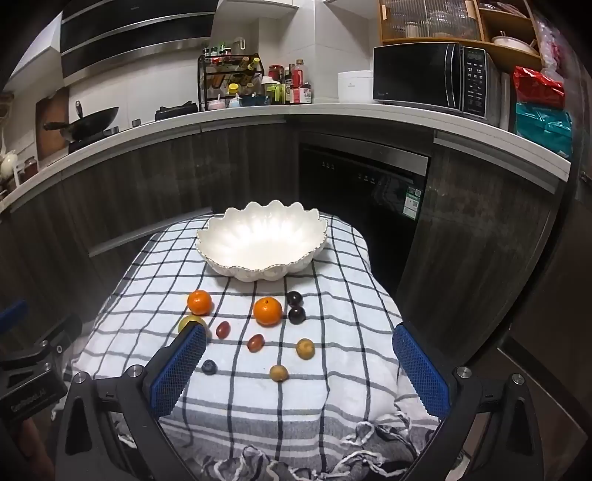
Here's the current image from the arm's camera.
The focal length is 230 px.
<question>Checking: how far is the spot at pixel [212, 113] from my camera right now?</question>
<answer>26.1 in.</answer>
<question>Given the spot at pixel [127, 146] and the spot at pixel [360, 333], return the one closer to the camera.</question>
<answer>The spot at pixel [360, 333].</answer>
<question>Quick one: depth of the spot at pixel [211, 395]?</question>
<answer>9.5 in.</answer>
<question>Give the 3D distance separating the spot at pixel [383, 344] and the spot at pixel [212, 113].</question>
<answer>33.5 in.</answer>
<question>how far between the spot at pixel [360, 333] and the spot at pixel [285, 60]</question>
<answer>54.3 in.</answer>
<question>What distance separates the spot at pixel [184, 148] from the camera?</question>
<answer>27.3 in.</answer>
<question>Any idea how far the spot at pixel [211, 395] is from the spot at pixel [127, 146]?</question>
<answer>31.8 in.</answer>
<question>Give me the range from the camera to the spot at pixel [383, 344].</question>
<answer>11.6 in.</answer>
